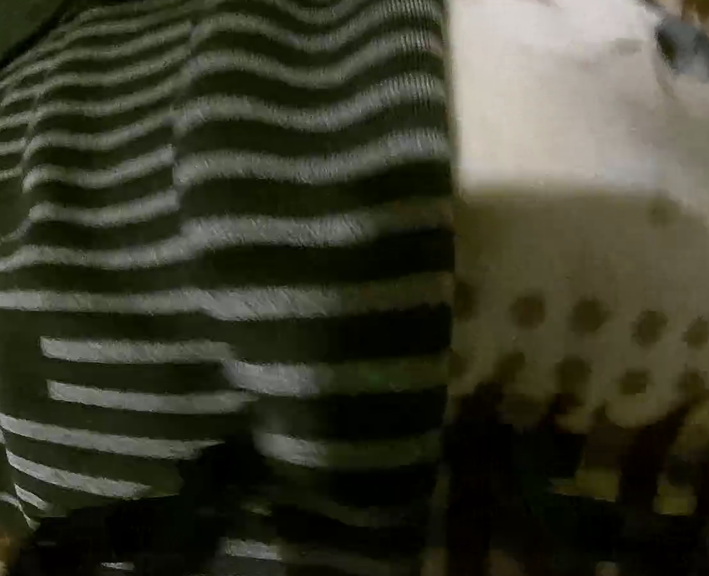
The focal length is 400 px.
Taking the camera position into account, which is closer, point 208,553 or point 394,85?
point 208,553

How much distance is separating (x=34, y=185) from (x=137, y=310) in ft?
0.244

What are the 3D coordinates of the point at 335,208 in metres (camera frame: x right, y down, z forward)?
(-0.004, -0.018, 0.088)

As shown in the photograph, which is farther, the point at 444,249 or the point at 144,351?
the point at 144,351

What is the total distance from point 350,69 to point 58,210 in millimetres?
115

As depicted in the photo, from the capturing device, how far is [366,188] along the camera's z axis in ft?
0.288

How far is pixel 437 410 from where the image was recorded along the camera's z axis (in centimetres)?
8.4

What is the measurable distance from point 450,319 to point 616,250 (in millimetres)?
43

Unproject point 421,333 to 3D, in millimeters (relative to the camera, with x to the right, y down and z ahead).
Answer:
(15, 10, 84)

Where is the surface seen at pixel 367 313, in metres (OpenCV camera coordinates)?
(0.003, 0.005, 0.083)

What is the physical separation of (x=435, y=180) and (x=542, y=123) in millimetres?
31

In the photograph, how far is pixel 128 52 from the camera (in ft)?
0.419

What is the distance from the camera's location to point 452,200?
84mm

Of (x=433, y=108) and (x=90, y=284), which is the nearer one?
(x=433, y=108)

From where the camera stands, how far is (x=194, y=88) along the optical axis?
9.6 cm

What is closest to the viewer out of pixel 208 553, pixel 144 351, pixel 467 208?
pixel 208 553

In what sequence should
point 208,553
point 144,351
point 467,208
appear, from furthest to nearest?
1. point 144,351
2. point 467,208
3. point 208,553

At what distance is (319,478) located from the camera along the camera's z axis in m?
0.085

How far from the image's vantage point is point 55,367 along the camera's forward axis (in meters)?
0.110

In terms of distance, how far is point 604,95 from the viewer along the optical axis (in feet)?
0.261

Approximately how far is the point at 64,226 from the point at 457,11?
0.149m

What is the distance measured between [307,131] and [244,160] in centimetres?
1.9

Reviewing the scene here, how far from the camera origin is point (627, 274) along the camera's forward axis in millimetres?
74
